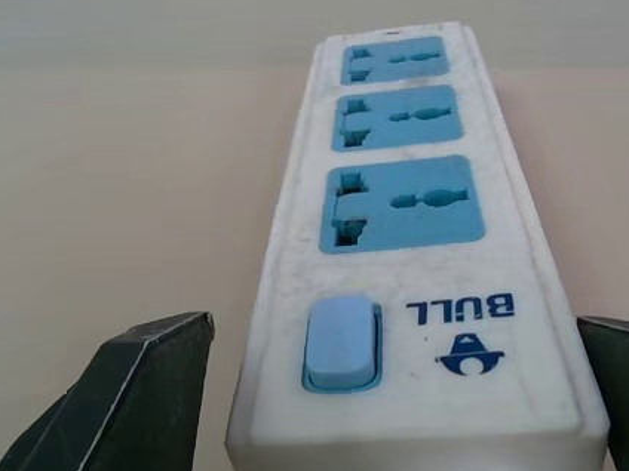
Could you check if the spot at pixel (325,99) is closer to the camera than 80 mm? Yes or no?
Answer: no
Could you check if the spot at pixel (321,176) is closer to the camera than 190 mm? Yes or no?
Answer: yes
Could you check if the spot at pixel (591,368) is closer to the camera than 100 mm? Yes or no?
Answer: yes
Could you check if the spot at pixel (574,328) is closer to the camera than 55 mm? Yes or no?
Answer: no
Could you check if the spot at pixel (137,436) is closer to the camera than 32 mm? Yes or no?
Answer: no
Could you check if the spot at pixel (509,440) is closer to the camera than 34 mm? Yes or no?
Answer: no
